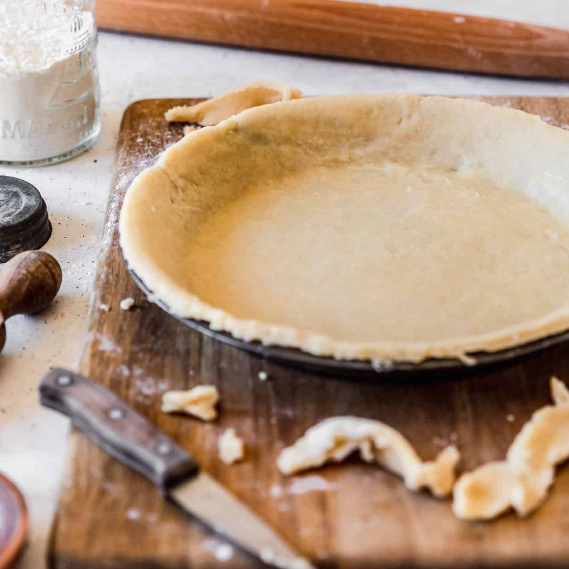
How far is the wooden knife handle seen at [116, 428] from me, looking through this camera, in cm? Its depth is about 61 cm.
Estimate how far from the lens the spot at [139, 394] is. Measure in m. About 0.66 m.
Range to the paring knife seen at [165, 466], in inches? That's 24 in.
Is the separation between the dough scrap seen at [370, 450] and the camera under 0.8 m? yes
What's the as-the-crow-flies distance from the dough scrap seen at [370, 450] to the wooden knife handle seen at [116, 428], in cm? Best guess: 10 cm.
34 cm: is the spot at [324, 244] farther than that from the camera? yes
